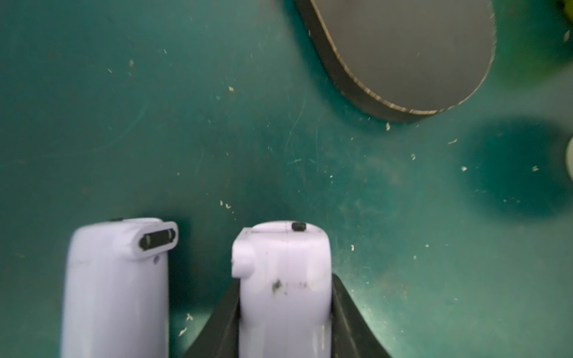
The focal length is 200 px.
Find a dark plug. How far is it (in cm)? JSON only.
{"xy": [156, 240], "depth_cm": 9.1}
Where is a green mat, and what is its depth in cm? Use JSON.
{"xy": [186, 123], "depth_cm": 11.8}
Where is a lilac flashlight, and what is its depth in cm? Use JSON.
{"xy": [283, 257], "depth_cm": 7.2}
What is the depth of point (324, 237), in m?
0.080
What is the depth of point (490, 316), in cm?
13.5
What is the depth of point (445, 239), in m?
0.135
